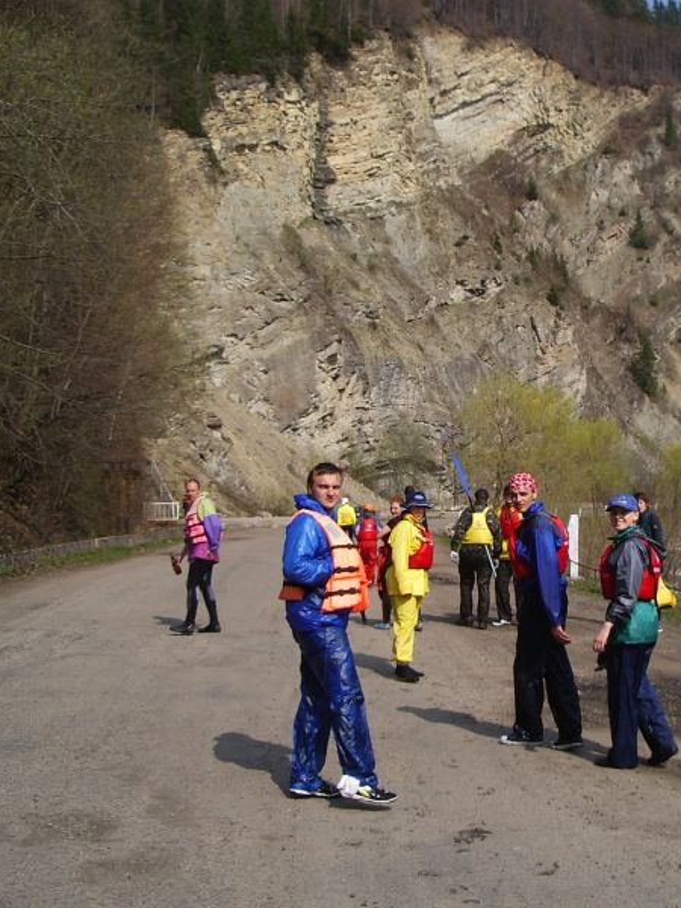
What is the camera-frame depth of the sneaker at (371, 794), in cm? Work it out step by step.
Edge pixels: (338, 790), (396, 799)
Actual span across the line of sight ~ 30.4 cm
Apparent span = sqrt((396 - 338)**2 + (799 - 790)**2) = 59 px
Focal length ~ 1220 px
Distance from the camera = focal length * actual span / apparent span = 1220 * 30.4 / 59 = 628.6 cm
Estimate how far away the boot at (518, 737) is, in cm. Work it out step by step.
Edge pixels: (500, 735), (543, 739)
Actual span across the line of sight ~ 28.3 cm
Apparent span = sqrt((543 - 500)**2 + (739 - 735)**2) = 43 px
Distance from the camera = focal length * actual span / apparent span = 1220 * 28.3 / 43 = 802.9 cm
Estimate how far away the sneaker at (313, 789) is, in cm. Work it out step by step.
Edge pixels: (287, 789), (338, 790)
Actual span across the line of sight ~ 27.2 cm
Apparent span = sqrt((338 - 287)**2 + (790 - 789)**2) = 51 px
Distance from the camera = focal length * actual span / apparent span = 1220 * 27.2 / 51 = 650.7 cm
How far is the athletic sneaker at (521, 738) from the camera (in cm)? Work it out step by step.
Edge pixels: (499, 737), (543, 741)
Actual span across the line of sight ~ 28.6 cm
Apparent span = sqrt((543 - 499)**2 + (741 - 737)**2) = 44 px
Distance from the camera = focal length * actual span / apparent span = 1220 * 28.6 / 44 = 793.0 cm
